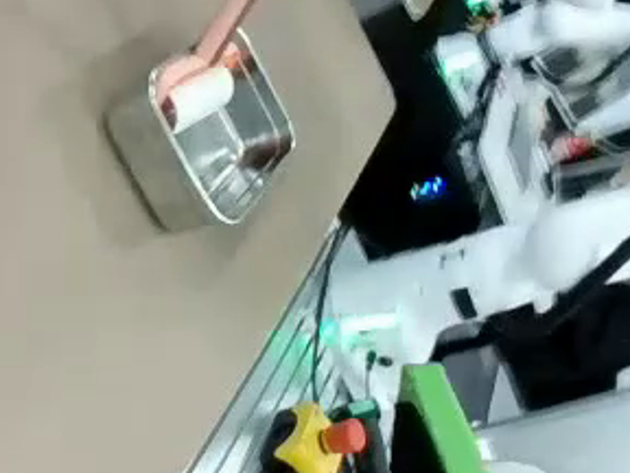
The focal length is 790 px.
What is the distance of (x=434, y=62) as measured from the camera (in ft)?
6.475

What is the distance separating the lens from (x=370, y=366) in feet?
3.515

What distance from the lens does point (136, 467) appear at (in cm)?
49.0

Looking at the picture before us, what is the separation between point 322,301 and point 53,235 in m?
0.626

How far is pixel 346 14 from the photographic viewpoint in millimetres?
1103

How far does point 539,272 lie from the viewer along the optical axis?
98.8cm

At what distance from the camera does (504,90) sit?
2500mm

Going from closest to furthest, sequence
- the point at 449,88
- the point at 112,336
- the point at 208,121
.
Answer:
the point at 112,336 < the point at 208,121 < the point at 449,88

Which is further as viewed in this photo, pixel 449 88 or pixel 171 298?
pixel 449 88

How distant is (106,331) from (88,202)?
0.290ft

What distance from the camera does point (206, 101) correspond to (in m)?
0.604

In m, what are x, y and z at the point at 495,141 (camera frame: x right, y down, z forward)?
(0.528, -0.265, 2.262)

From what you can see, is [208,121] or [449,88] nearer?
[208,121]

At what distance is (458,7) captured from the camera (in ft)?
7.840

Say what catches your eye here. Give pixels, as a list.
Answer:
- pan (202, 143)

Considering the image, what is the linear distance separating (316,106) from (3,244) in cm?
52.0

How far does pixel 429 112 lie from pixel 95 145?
1.541 metres

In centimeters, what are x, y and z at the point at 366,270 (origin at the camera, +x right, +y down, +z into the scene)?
(7.3, 4.8, 112.3)
